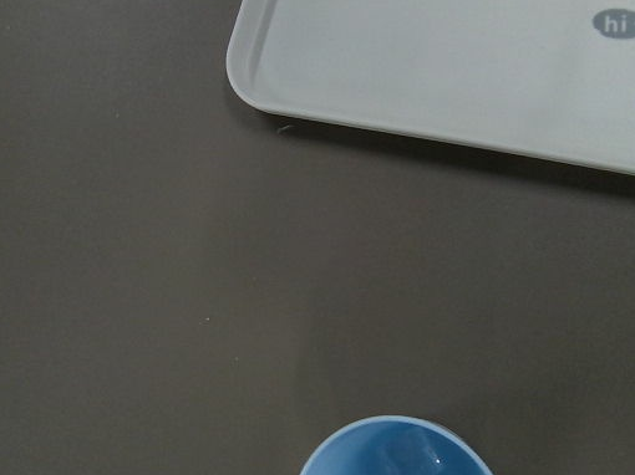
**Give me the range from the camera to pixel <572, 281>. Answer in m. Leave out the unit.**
0.269

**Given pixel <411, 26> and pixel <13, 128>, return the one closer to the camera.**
pixel <411, 26>

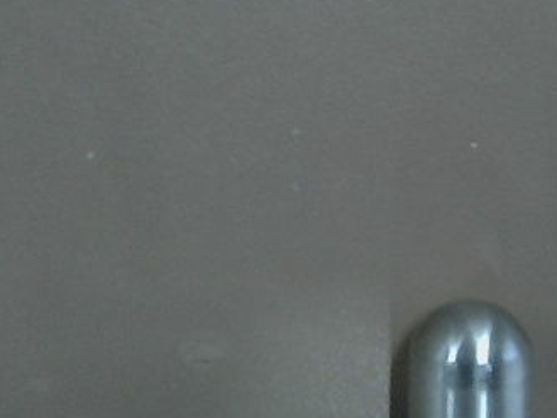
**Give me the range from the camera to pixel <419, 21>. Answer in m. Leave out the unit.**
0.151

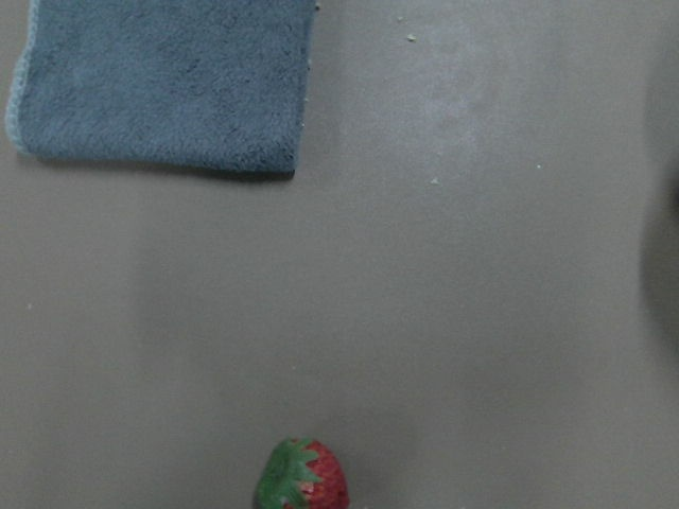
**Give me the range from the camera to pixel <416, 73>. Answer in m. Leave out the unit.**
0.223

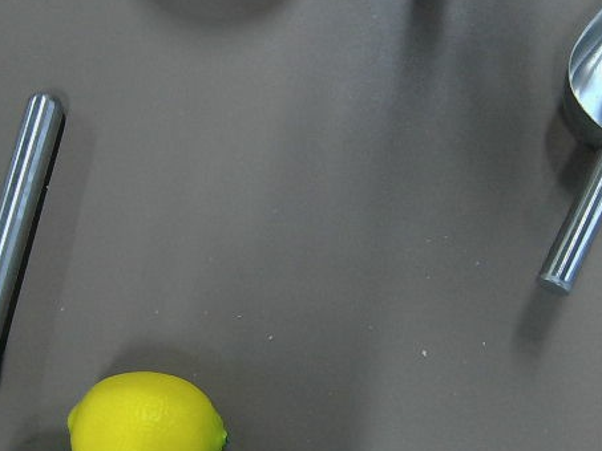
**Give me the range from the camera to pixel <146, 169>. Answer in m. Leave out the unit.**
0.424

